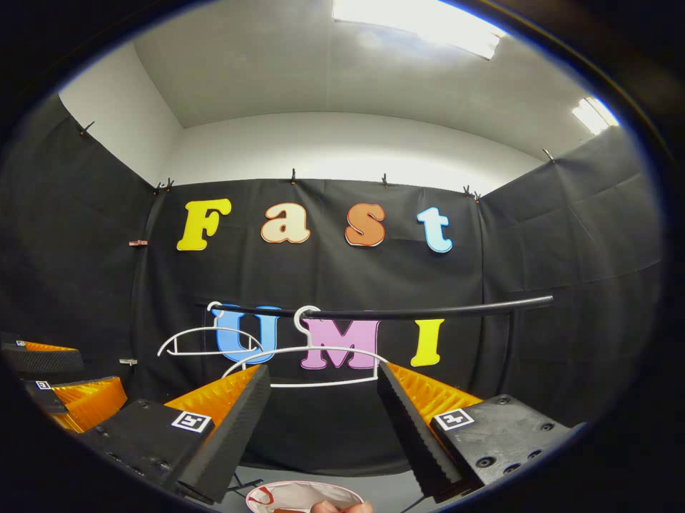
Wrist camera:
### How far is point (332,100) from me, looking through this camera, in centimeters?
182.6

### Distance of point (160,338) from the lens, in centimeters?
75.8

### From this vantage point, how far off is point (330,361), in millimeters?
863

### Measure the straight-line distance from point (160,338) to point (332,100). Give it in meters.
2.636

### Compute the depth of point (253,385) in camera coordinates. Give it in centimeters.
11.5

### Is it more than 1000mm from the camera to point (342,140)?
Yes.

